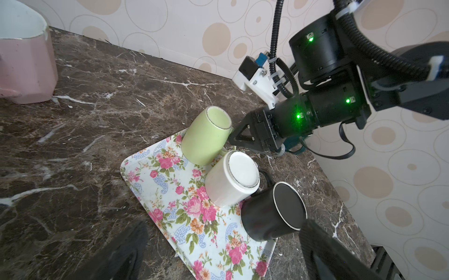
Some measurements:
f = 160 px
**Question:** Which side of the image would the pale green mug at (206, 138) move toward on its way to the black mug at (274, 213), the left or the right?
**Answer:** right

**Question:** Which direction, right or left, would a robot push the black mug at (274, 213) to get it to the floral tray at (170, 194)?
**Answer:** left

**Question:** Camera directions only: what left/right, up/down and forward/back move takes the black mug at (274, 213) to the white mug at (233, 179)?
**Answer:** left: 68 mm, up: 52 mm, forward: 3 mm

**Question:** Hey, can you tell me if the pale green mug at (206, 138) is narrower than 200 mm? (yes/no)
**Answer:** yes

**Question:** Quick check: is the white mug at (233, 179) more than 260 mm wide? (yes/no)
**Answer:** no

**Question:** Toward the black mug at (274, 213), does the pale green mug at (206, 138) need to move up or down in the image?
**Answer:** down

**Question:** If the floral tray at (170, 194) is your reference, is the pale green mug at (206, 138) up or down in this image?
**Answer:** up

